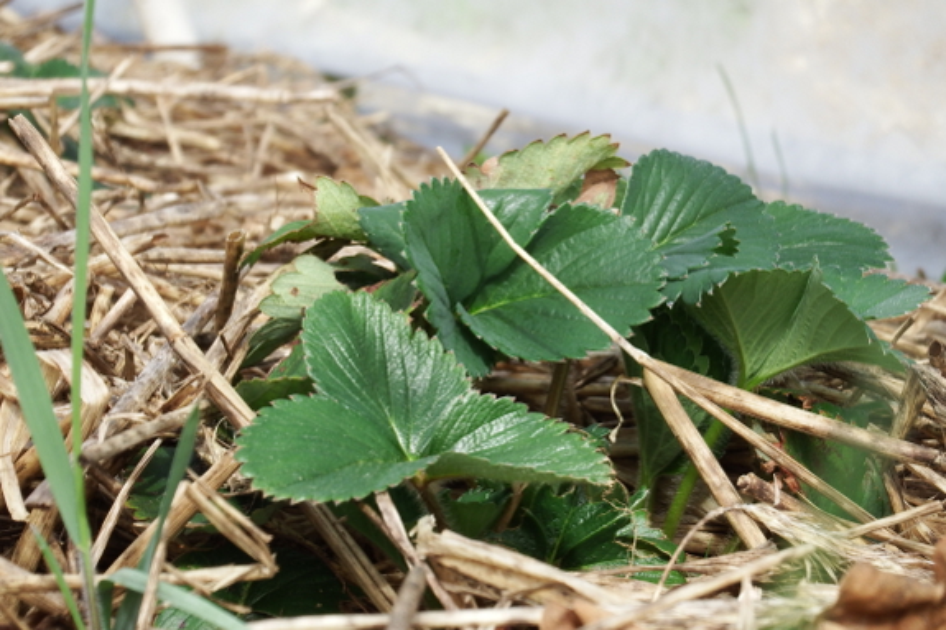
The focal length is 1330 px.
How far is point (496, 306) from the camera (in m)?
0.419
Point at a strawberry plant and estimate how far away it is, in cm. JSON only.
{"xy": [500, 308], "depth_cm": 41.8}
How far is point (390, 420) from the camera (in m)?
0.375
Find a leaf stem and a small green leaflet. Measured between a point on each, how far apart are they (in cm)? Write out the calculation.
Leaf stem: pixel (690, 482), depth ~ 41.0 cm
Small green leaflet: pixel (395, 416), depth ~ 37.6 cm
Difference in the image plane ~ 9.2 cm
Depth difference = 41.0 - 37.6 = 3.4 cm
Distance = sqrt(difference in the image plane**2 + depth difference**2) = sqrt(9.2**2 + 3.4**2) = 9.8 cm
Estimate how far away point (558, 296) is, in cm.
41.3
